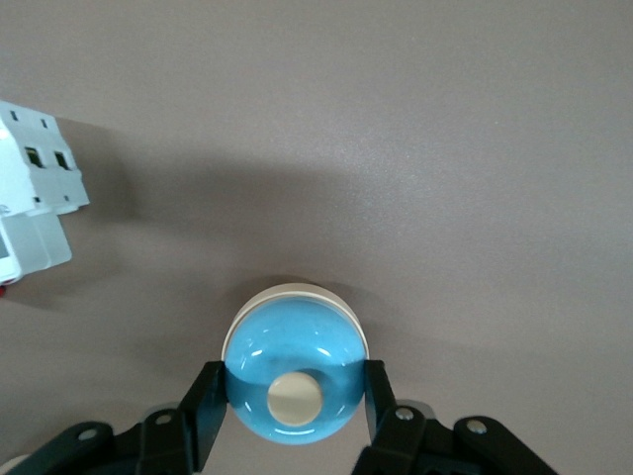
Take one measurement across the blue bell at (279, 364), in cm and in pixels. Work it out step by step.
True size ≈ 5.2 cm
Endpoints: (226, 364), (362, 364)
Size in pixels = 362 - 226 = 136 px
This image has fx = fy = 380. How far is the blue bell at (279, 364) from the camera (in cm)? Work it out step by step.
Depth = focal length * true size / size in pixels = 380 * 5.2 / 136 = 14.5 cm
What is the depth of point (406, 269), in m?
0.190
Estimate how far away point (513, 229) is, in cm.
19.0
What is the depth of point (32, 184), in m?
0.144
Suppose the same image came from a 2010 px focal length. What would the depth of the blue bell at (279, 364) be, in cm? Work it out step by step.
Depth = focal length * true size / size in pixels = 2010 * 5.2 / 136 = 76.9 cm
